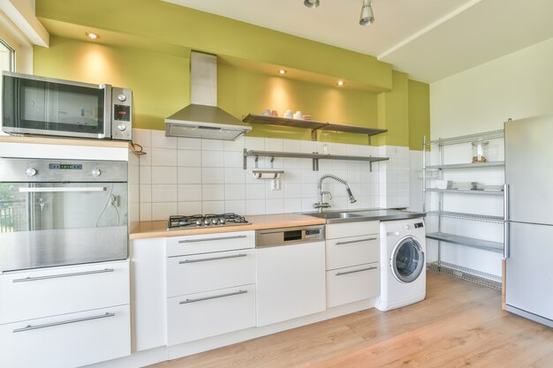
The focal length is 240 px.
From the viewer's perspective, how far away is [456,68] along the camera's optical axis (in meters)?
3.14

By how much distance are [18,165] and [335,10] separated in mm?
2512

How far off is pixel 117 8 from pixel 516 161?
351cm

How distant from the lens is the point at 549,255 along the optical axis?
195 centimetres

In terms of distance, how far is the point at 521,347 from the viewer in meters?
1.77

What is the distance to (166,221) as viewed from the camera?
2045 millimetres

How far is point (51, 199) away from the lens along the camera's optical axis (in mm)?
1407

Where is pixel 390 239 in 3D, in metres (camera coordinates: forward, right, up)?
(2.31, 1.08, -0.53)

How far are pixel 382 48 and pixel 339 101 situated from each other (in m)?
0.70

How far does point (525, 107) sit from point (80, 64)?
434cm

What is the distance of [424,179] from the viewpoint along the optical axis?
11.1 feet

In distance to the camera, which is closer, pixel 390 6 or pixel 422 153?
pixel 390 6

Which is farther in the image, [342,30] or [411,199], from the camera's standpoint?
[411,199]

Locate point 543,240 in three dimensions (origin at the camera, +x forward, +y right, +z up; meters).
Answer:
(1.97, 2.16, -0.46)

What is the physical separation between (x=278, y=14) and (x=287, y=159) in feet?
4.38

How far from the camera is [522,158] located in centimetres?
209

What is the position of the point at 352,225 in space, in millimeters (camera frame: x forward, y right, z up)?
(2201, 682, -375)

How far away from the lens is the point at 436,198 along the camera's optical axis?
352 cm

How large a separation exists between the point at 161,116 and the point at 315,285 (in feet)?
6.55

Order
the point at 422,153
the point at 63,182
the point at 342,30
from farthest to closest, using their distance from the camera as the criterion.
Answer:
1. the point at 422,153
2. the point at 342,30
3. the point at 63,182

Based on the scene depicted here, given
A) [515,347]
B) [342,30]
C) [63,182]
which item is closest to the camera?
[63,182]

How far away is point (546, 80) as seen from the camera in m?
2.50

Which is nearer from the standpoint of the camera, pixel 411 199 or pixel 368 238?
pixel 368 238
